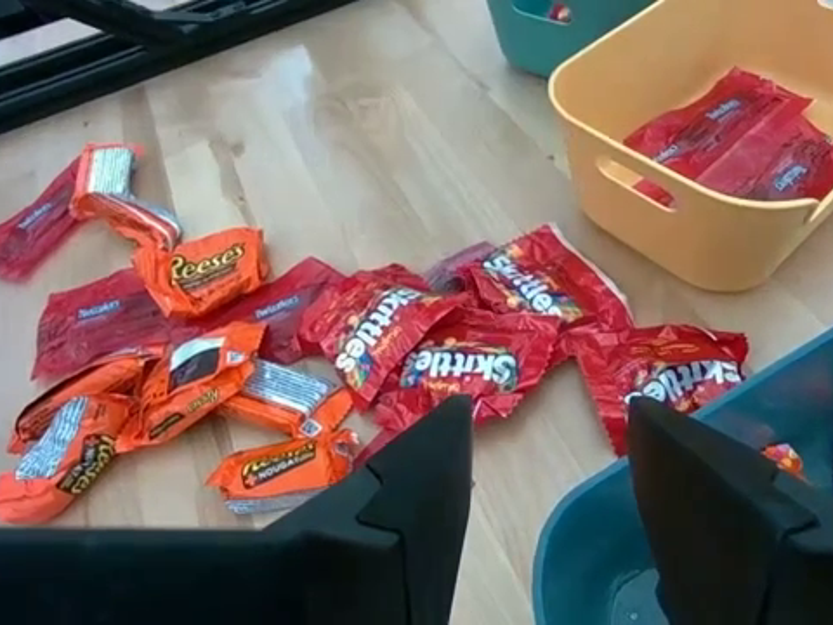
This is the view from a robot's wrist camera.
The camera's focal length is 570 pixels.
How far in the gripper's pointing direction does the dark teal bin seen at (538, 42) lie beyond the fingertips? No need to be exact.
approximately 33 cm
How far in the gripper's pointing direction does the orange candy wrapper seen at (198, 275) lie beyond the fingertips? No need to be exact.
approximately 21 cm
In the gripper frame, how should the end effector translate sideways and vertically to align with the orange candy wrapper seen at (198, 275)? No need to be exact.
18 cm to the left and 4 cm down
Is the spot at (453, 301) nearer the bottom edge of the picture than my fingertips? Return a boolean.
false
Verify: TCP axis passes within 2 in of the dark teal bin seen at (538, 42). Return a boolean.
false
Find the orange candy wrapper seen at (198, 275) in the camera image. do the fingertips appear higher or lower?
lower
